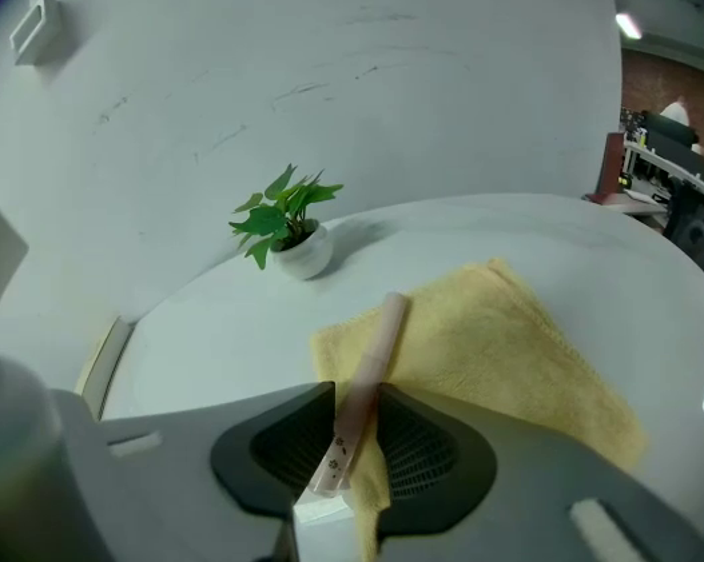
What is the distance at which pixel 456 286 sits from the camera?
5.39 inches

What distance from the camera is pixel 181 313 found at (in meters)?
0.263

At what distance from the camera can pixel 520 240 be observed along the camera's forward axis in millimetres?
153

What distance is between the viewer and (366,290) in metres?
0.173

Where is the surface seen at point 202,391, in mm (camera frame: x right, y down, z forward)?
(-142, 102, 150)

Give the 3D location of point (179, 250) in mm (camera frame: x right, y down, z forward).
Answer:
(-302, -57, 293)

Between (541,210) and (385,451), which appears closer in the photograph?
(385,451)

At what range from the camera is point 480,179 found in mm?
356

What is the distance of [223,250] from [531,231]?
437 millimetres

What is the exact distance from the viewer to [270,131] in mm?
248

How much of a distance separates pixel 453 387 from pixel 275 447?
90 millimetres

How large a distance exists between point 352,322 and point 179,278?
0.370m

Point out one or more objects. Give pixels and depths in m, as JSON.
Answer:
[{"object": "thin pink makeup tube", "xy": [372, 374], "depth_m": 0.111}, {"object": "yellow cloth", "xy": [509, 357], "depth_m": 0.091}, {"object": "small green plant", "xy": [282, 230], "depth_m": 0.153}]

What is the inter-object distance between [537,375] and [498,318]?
0.042 m

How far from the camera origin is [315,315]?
0.172m

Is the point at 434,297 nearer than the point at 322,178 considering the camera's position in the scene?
Yes

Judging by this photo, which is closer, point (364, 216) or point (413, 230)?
point (413, 230)

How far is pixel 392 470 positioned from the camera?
0.079 meters
